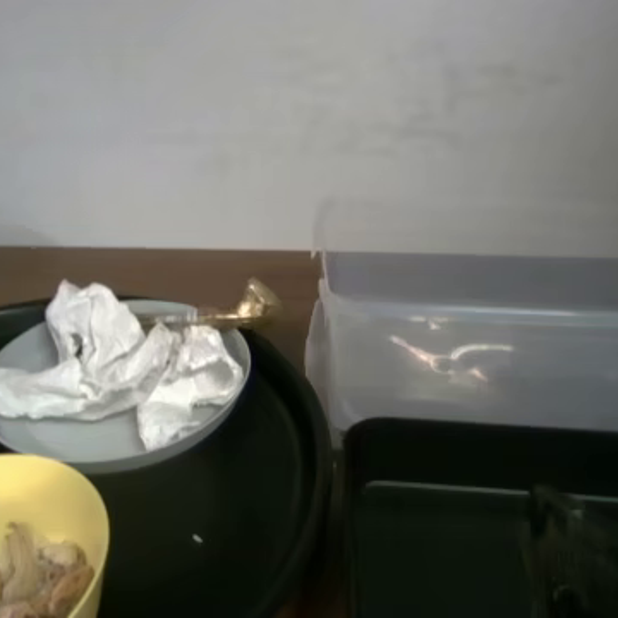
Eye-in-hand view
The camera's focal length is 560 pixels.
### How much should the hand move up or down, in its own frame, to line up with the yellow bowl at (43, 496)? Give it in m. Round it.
down: 0.12

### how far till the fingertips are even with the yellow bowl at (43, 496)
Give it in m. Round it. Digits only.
0.13

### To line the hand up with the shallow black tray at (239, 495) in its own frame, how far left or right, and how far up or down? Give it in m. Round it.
left: 0.01, down: 0.16

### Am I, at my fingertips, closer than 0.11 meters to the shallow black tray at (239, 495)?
No

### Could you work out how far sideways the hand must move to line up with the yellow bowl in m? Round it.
left: 0.10

